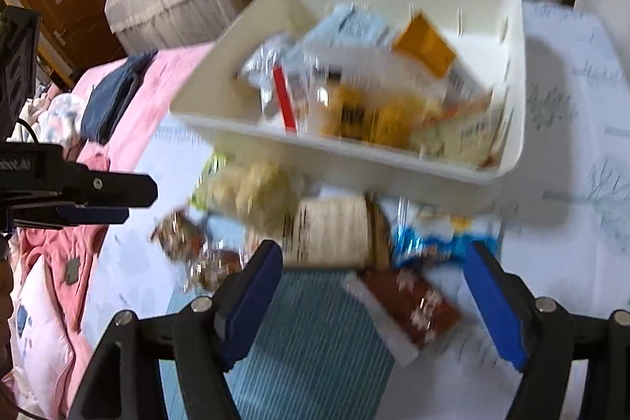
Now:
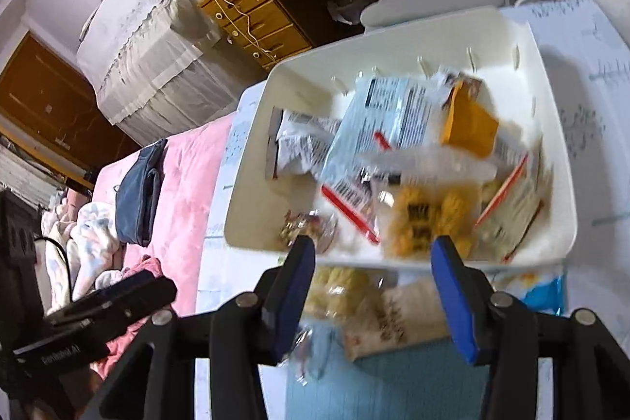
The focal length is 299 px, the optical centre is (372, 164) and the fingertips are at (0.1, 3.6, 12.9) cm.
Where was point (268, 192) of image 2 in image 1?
[226, 87]
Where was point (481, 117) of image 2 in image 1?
[436, 41]
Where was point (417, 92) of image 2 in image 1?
[392, 30]
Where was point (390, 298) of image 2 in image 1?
[306, 209]
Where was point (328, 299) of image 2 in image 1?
[241, 186]
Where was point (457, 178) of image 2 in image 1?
[402, 86]
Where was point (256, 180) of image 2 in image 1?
[219, 71]
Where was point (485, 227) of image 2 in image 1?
[425, 138]
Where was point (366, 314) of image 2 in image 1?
[274, 216]
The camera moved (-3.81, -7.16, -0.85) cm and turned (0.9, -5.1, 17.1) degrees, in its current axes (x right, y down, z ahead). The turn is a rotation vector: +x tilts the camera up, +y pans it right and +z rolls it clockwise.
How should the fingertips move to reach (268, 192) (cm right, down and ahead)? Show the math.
Same point in image 1: (226, 87)
Lens distortion: too large to triangulate
Depth ≈ 34.0 cm
Right of the camera ≈ -12.5 cm
Down from the camera ≈ 3.3 cm
Offset = (right, down, depth) − fingertips = (-12.5, 3.3, 34.0) − (0.1, 3.6, 12.9) = (-12.6, -0.3, 21.1) cm
Between the fingers? no
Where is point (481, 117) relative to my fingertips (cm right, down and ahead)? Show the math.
Same point in image 1: (436, 41)
Lens distortion: too large to triangulate
Depth ≈ 21.4 cm
Right of the camera ≈ 8.2 cm
Down from the camera ≈ -3.6 cm
Offset = (right, down, depth) − fingertips = (8.2, -3.6, 21.4) − (0.1, 3.6, 12.9) = (8.1, -7.2, 8.5) cm
Between the fingers? no
